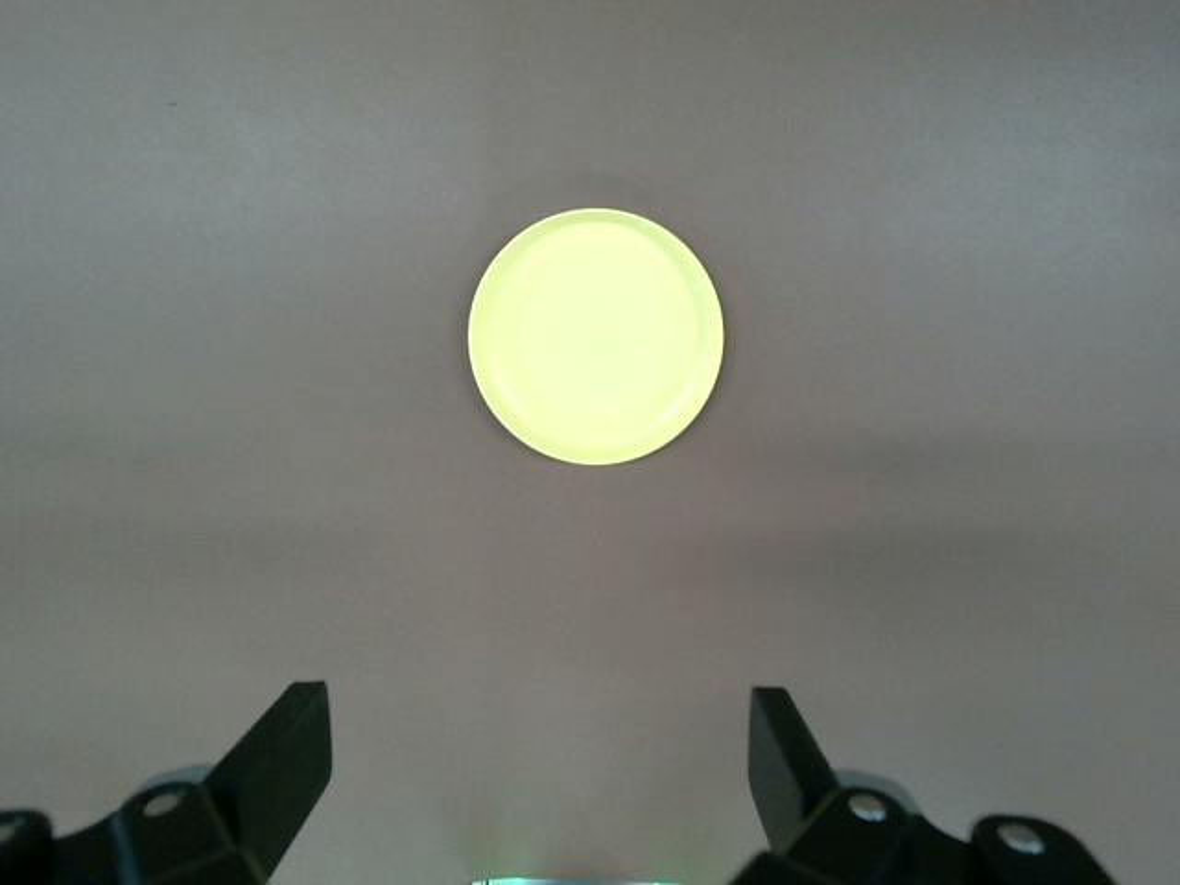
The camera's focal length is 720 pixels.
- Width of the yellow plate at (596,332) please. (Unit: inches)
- 7.3 in
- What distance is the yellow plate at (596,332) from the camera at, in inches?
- 20.9 in
